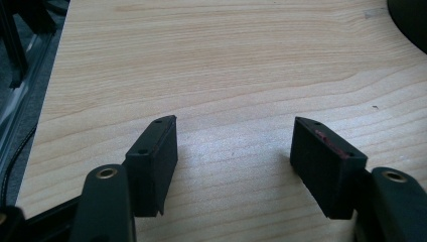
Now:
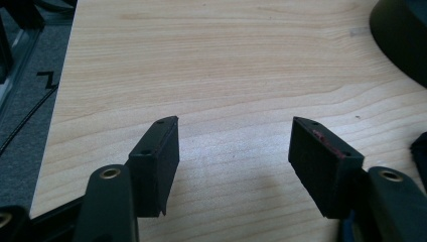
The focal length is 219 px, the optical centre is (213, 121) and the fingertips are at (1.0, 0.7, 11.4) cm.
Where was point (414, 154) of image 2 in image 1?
out of view
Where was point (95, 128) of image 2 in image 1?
[84, 126]
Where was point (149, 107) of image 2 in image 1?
[142, 102]
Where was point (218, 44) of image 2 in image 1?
[217, 33]
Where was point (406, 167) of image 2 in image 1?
out of view
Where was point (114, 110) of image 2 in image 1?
[105, 106]
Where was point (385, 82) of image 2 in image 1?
[407, 67]
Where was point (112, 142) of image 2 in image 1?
[101, 140]
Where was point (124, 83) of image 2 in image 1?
[116, 77]
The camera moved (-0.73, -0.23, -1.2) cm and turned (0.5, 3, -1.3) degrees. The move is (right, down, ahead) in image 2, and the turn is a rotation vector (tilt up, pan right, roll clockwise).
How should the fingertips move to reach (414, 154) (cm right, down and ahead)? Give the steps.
In image 1: out of view, so can't triangulate
Estimated depth ~ 12.8 cm
Right of the camera = (x - centre x) * depth / focal length = (414 - 213) * 12.8 / 219 = 11.7 cm
Down from the camera = (y - centre y) * depth / focal length = (154 - 121) * 12.8 / 219 = 1.9 cm
Offset = (right, down, depth) - fingertips = (11.7, 1.9, 12.8) - (1.0, 0.7, 11.4) = (10.7, 1.2, 1.4) cm
Would the fingertips close on that exact spot? no
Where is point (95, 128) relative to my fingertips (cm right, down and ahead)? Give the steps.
In image 1: (84, 126)
Lens distortion: small
Corrected for the turn = (84, 126) rotated by (-0.5, -3, 1.3) degrees = (68, 125)
Shift in x = 68 - 95 = -27 px
Pixels from centre = 68 - 213 = -145 px
Depth = (focal length * move right - pixels from centre * move ahead) / shift = (219 * (-0.73) - (-145) * (-1.2)) / (-27) = (-159.87 - 174) / (-27) = -333.87 / (-27) = 12.4 cm
Right of the camera = (x - centre x) * depth / focal length = (95 - 213) * 12.4 / 219 = -6.7 cm
Down from the camera = (y - centre y) * depth / focal length = (128 - 121) * 12.4 / 219 = 0.4 cm
Offset = (right, down, depth) - fingertips = (-6.7, 0.4, 12.4) - (1.0, 0.7, 11.4) = (-7.7, -0.3, 1.0) cm
Would the fingertips close on that exact spot? no
